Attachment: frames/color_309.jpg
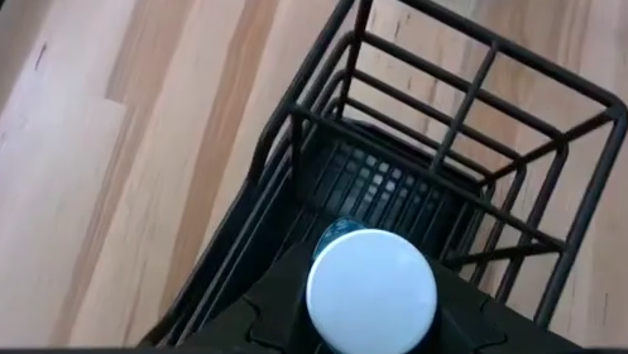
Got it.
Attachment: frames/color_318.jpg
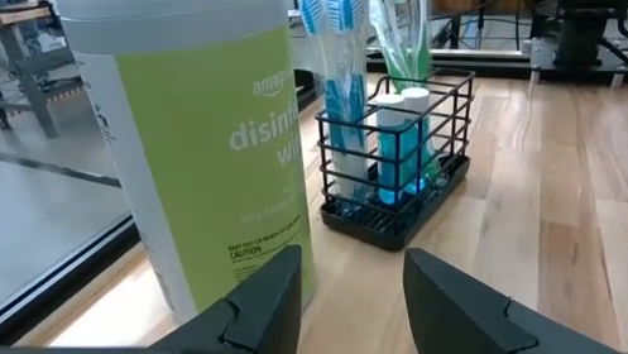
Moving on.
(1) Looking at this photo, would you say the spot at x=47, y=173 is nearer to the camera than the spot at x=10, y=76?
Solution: Yes
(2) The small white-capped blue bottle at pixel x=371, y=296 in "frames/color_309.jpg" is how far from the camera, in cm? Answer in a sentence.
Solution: I'd estimate 7.0 cm.
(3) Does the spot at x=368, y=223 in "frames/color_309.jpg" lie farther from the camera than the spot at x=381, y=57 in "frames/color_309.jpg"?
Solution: No
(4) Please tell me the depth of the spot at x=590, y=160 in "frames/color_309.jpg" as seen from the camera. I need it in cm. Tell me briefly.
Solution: Roughly 18.9 cm from the viewpoint.
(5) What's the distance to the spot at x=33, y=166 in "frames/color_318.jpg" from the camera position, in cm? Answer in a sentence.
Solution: It's about 231.0 cm away.
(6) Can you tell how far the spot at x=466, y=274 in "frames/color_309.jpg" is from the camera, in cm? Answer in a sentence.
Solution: It's 17.6 cm away.
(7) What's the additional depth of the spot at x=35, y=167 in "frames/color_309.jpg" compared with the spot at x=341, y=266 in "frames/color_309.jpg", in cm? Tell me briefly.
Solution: by 11.3 cm
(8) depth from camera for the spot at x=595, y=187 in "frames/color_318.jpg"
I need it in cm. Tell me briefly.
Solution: Looks like 34.0 cm.
